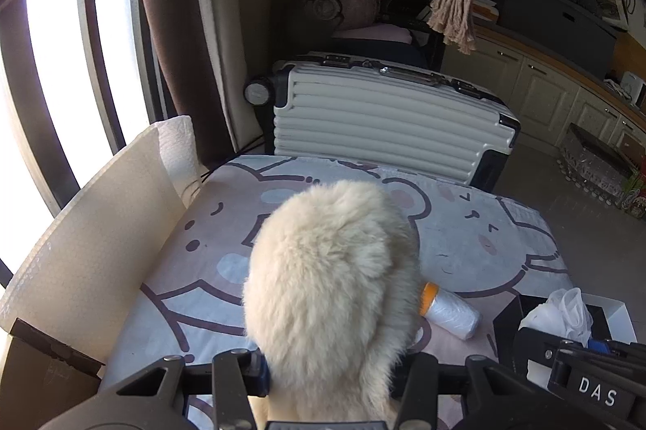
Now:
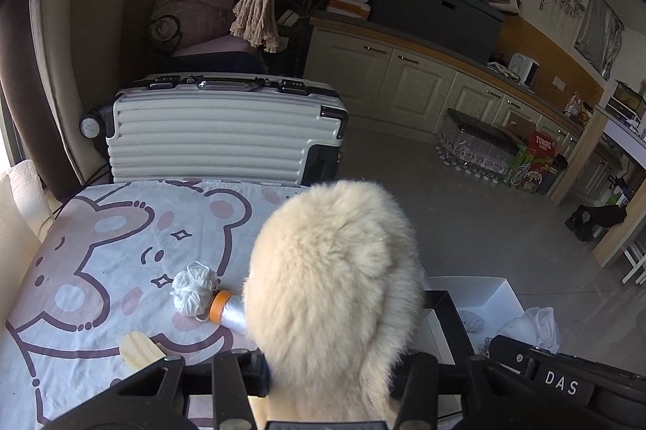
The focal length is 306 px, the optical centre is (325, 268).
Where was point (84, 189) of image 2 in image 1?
[238, 157]
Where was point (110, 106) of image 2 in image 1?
[284, 75]
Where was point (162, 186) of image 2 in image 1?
[335, 165]
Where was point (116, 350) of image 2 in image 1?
hidden
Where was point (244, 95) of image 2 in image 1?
[426, 88]
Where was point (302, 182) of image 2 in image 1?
[470, 183]
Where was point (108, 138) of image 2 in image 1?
[277, 108]
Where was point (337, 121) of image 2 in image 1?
[512, 131]
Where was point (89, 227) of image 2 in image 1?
[253, 197]
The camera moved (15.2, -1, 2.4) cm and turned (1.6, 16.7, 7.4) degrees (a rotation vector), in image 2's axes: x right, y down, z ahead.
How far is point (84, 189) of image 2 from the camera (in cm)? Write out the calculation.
Same point in image 1: (238, 157)
Lens distortion: too large to triangulate
Depth ≈ 49.6 cm
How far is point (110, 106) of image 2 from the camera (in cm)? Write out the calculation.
Same point in image 1: (284, 75)
Lens distortion: too large to triangulate
Depth ≈ 39.9 cm
